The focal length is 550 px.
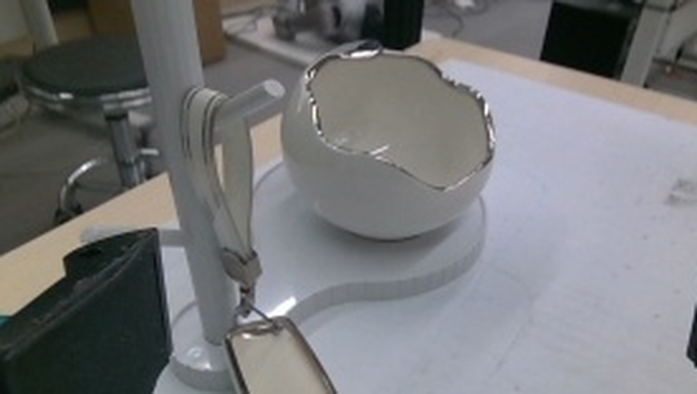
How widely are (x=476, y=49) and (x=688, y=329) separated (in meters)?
0.511

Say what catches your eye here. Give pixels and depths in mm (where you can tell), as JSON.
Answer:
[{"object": "glossy ceramic-looking bowl", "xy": [397, 147]}, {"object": "polished key fob", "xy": [286, 387], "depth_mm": 255}, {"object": "smooth strap", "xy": [236, 190], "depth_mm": 220}]

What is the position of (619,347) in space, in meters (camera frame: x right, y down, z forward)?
(0.154, 0.085, 0.299)

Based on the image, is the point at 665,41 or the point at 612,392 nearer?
the point at 612,392

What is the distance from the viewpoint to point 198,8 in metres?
2.144

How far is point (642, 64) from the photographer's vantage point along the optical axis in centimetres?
188.2

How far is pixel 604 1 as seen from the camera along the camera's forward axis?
1995 millimetres

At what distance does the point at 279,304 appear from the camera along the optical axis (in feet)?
1.007

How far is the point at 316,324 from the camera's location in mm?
312

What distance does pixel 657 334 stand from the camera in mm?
308

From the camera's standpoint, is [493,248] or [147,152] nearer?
[493,248]

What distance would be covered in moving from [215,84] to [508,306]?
6.366 ft

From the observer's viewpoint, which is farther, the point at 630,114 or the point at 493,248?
the point at 630,114

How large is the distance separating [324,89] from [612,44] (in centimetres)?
192.4

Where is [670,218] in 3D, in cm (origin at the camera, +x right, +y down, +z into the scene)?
(24.5, 1.6, 40.4)

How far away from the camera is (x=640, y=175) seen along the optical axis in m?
0.454

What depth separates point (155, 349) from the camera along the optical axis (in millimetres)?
86

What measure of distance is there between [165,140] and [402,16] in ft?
4.611
